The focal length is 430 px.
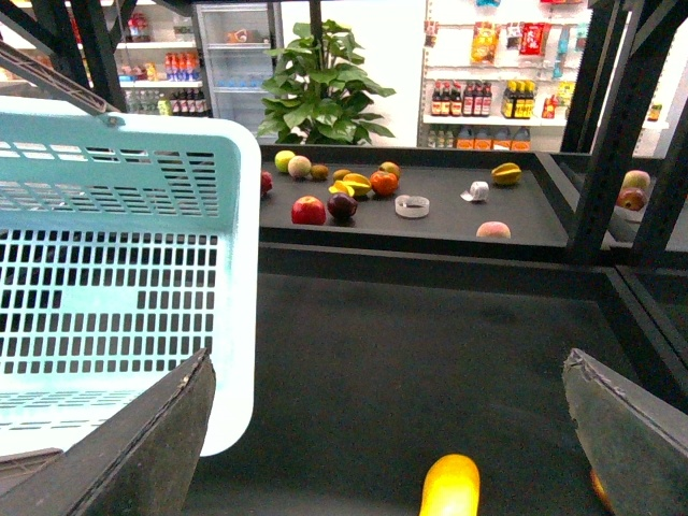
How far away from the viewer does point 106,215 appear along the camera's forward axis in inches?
18.64

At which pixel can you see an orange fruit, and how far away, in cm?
[384, 181], 130.5 cm

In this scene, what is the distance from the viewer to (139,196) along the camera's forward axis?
435 mm

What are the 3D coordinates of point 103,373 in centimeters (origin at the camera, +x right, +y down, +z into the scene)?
(-27.2, 12.5, 48.1)

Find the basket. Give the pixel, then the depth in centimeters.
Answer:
(119, 270), 50.6 centimeters

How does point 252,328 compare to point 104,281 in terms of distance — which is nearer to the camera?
point 252,328

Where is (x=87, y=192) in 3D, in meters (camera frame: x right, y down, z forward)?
(-0.257, -0.070, 0.426)

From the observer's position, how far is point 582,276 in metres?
0.835

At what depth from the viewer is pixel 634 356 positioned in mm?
697

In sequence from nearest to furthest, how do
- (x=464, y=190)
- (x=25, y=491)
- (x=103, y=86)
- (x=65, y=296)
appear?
1. (x=25, y=491)
2. (x=65, y=296)
3. (x=103, y=86)
4. (x=464, y=190)

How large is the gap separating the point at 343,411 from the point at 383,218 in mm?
654

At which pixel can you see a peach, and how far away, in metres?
(493, 230), 1.007 metres

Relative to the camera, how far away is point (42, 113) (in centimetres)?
31.7

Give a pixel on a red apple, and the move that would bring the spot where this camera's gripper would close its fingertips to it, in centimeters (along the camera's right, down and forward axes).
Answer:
[309,211], offset (-9.9, -15.7, 100.9)

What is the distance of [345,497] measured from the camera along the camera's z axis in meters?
0.522

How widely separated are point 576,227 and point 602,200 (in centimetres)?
6.7

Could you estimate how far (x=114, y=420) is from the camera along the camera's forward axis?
0.072m

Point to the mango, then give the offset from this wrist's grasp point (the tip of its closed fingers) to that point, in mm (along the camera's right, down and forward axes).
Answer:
(450, 487), offset (114, 233, 385)

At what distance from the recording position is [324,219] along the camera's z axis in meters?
1.140

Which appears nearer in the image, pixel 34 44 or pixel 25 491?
pixel 25 491

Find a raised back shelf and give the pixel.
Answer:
[430,230]

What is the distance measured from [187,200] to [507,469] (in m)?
0.510

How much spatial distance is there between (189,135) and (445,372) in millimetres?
535
